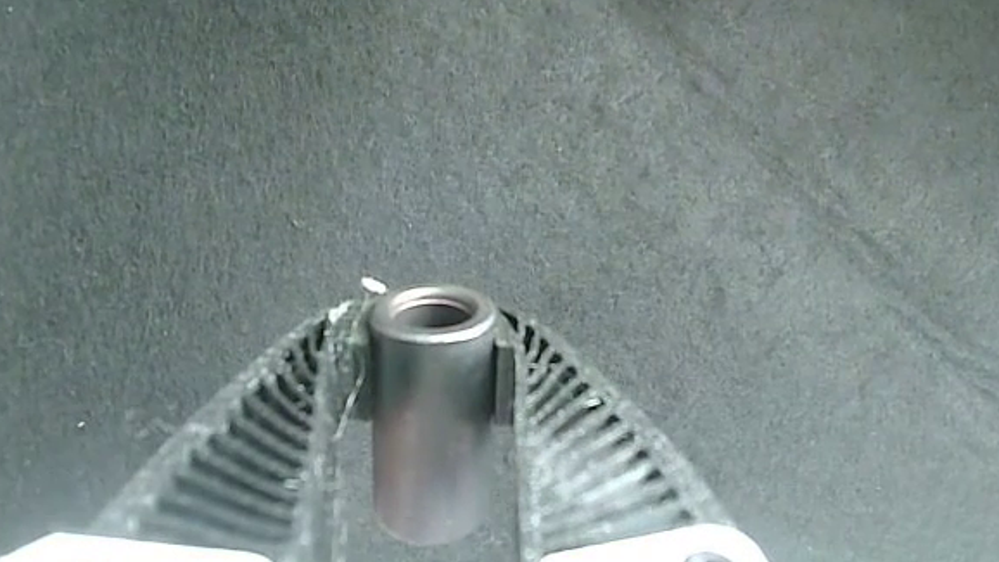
Teleop here, how wide is the dark grey sleeve so I can set the jaws? Roughly is fine.
2 centimeters
Please, the length of the dark grey sleeve? Roughly is fine.
4 centimeters
Depth reading at the dark grey sleeve? Roughly is fine.
12 centimeters
